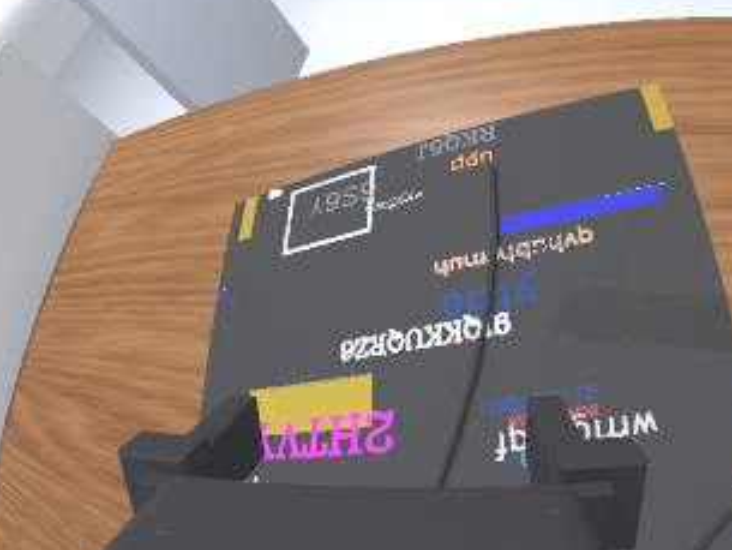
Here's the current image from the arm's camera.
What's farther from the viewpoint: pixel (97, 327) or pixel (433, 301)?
Between pixel (97, 327) and pixel (433, 301), the greater distance from the camera belongs to pixel (97, 327).

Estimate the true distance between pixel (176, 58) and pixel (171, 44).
Measured in 3D, the distance from pixel (176, 58) to pixel (171, 44) is 4.3 cm.

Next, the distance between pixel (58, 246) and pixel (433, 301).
The real-world distance between pixel (58, 246) and pixel (433, 301) is approximately 65.4 cm.

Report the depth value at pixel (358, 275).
Pixel (358, 275) has a depth from the camera of 42.8 cm.

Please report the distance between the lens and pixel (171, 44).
The distance between the camera and pixel (171, 44) comes out to 132.9 cm.

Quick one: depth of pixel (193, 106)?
Seen from the camera, pixel (193, 106) lies at a depth of 143.2 cm.

